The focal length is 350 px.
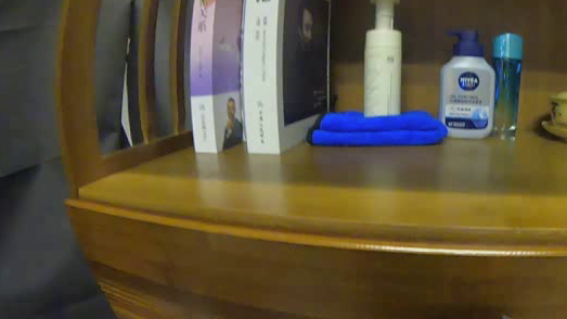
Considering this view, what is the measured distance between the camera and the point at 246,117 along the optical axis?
0.333 m

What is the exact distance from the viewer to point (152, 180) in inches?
10.81

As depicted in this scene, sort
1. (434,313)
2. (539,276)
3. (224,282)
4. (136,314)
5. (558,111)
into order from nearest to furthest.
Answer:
1. (539,276)
2. (434,313)
3. (224,282)
4. (136,314)
5. (558,111)

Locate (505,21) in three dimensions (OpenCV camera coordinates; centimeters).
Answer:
(27.8, -22.8, 38.0)

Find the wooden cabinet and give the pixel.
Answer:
[89,97]

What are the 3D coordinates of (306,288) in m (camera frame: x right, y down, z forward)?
(0.008, 0.070, 0.163)

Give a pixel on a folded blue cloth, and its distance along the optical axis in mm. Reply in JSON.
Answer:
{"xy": [377, 128], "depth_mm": 329}

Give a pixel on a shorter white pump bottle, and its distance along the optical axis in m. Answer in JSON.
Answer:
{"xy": [467, 89], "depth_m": 0.328}

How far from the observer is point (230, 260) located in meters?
0.178

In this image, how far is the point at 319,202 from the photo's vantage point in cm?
19.2

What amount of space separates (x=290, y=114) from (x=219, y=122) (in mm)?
73

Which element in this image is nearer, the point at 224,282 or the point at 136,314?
the point at 224,282

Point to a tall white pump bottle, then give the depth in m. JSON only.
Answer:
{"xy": [383, 59], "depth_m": 0.382}

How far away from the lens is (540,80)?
375mm

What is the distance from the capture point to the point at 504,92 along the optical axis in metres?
0.327

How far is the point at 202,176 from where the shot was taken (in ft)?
0.891

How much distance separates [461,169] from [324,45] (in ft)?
0.921

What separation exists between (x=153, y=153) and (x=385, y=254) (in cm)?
29.1

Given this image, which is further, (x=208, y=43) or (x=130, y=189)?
(x=208, y=43)

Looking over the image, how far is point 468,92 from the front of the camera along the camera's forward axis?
328 mm

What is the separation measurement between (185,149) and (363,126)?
19.6cm
